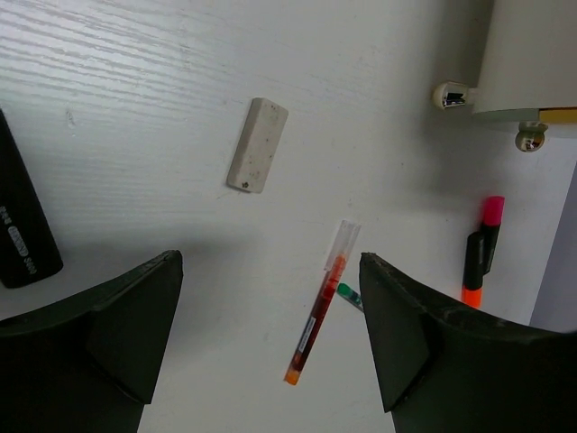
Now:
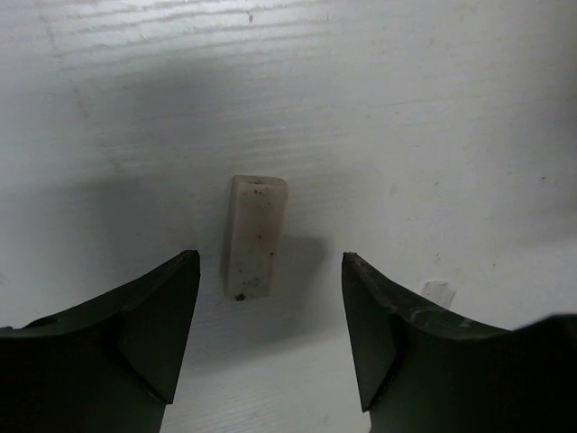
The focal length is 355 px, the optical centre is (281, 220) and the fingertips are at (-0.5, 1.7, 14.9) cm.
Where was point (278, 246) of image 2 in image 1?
[275, 151]
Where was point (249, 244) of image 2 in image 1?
[259, 143]
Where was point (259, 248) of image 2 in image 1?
[264, 148]
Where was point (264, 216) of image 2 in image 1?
[273, 125]
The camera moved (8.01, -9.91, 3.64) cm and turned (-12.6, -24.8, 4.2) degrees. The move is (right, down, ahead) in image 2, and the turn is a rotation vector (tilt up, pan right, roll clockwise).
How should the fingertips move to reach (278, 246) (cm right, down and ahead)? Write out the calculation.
Same point in image 1: (275, 151)
Lens distortion: small
With the camera's turn undone = (275, 151) rotated by (12.6, 24.8, -4.2) degrees = (435, 47)
Shift in y = 47 − 246 = -199 px
Pixels from centre = 47 − 220 = -173 px
Depth = (focal length × move down − pixels from centre × move ahead) ÷ shift = (355 × (-9.91) − (-173) × 3.64) ÷ (-199) = (-3518.05 − (-629.72)) ÷ (-199) = -2888.33 ÷ (-199) = 14.5 cm
Right of the camera = (x − centre x) × depth ÷ focal length = (278 − 281) × 14.5 ÷ 355 = -0.1 cm
Down from the camera = (y − centre y) × depth ÷ focal length = (246 − 220) × 14.5 ÷ 355 = 1.1 cm
Offset = (right, down, depth) − fingertips = (-0.1, 1.1, 14.5) − (-0.5, 1.7, 14.9) = (0.4, -0.6, -0.4) cm
Would the fingertips close on that exact spot? yes
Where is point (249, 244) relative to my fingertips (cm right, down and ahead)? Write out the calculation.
Same point in image 1: (259, 143)
Lens distortion: small
With the camera's turn undone = (259, 143) rotated by (12.6, 24.8, -4.2) degrees = (414, 42)
Shift in y = 42 − 244 = -202 px
Pixels from centre = 42 − 220 = -178 px
Depth = (focal length × move down − pixels from centre × move ahead) ÷ shift = (355 × (-9.91) − (-178) × 3.64) ÷ (-202) = (-3518.05 − (-647.92)) ÷ (-202) = -2870.13 ÷ (-202) = 14.2 cm
Right of the camera = (x − centre x) × depth ÷ focal length = (249 − 281) × 14.2 ÷ 355 = -1.3 cm
Down from the camera = (y − centre y) × depth ÷ focal length = (244 − 220) × 14.2 ÷ 355 = 1.0 cm
Offset = (right, down, depth) − fingertips = (-1.3, 1.0, 14.2) − (-0.5, 1.7, 14.9) = (-0.8, -0.7, -0.7) cm
Would the fingertips close on that exact spot? maybe
